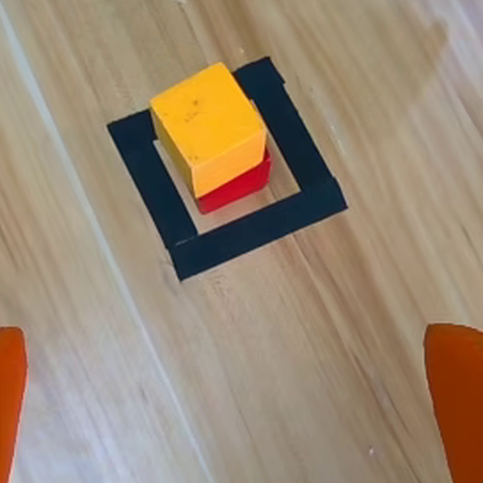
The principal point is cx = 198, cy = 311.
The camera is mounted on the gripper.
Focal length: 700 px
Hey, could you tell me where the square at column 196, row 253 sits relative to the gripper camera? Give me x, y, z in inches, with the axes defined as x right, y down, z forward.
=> [-0.1, -1.3, 15.2]
